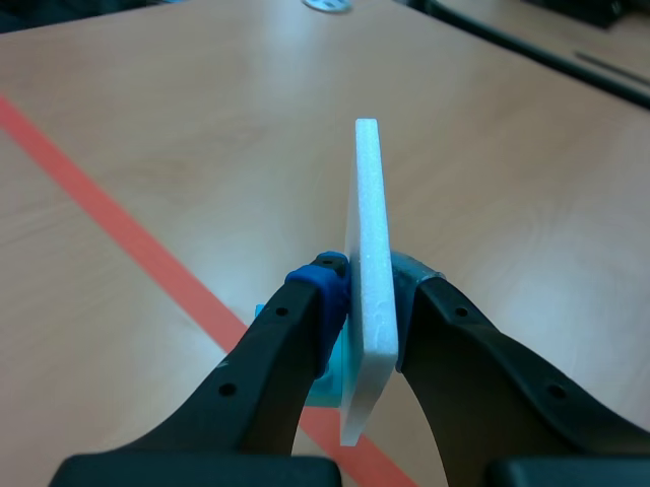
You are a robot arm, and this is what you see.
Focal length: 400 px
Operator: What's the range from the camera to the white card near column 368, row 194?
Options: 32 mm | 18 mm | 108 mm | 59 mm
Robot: 108 mm
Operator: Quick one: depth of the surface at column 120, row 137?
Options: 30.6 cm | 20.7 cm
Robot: 30.6 cm
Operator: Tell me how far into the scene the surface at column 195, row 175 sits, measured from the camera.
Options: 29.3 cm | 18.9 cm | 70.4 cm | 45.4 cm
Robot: 29.3 cm
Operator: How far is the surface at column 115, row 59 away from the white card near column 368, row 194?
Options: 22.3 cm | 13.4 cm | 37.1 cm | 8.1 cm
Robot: 37.1 cm
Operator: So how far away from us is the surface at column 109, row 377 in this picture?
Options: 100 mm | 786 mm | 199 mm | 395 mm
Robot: 199 mm
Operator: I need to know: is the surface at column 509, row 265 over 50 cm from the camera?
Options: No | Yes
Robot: No
